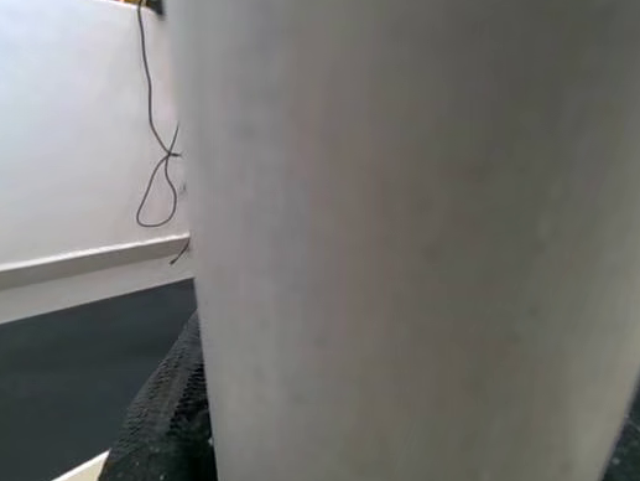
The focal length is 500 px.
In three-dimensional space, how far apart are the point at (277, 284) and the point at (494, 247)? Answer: They're about 2.0 centimetres apart.
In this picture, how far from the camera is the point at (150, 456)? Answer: The camera is 5.9 centimetres from the point at (150, 456).
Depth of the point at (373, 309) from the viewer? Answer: About 4.8 centimetres from the camera.
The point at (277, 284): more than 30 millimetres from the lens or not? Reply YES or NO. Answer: YES
